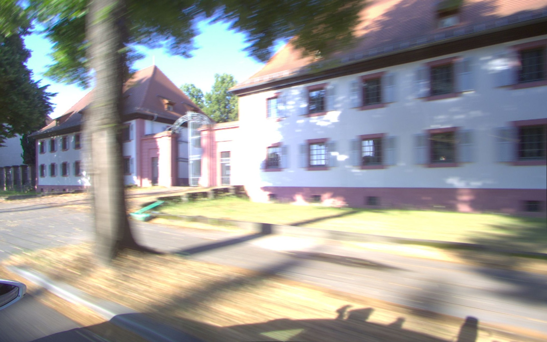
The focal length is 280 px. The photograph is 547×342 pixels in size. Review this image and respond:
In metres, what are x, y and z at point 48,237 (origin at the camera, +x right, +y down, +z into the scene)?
(-5.41, 1.42, 6.72)

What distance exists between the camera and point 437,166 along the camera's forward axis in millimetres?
12748

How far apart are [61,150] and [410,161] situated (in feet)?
125

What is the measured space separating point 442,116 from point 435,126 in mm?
532

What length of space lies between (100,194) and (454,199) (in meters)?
13.4

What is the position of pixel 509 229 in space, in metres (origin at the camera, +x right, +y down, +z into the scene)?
(6.21, 1.34, 7.35)

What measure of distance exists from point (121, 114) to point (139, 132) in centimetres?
2322

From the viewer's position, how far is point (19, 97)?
62.2ft

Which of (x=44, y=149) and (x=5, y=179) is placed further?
(x=5, y=179)

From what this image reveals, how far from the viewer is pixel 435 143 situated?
1328cm

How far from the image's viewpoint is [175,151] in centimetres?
2373

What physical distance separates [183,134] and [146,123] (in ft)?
14.2

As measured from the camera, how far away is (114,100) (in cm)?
411

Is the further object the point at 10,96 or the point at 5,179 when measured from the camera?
the point at 5,179

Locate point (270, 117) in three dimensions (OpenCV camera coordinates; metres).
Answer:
(-0.19, -3.69, 18.17)

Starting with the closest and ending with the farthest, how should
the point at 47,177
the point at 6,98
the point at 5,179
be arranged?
the point at 6,98 < the point at 47,177 < the point at 5,179

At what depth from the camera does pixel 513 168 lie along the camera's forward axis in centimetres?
1137

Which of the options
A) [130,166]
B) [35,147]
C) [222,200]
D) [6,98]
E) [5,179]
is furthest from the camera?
[5,179]

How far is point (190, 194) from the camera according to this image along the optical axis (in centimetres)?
1459

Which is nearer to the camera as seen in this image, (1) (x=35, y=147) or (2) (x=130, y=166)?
(2) (x=130, y=166)

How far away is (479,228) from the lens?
7.52m

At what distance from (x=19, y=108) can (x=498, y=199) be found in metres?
28.1

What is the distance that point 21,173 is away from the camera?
139ft
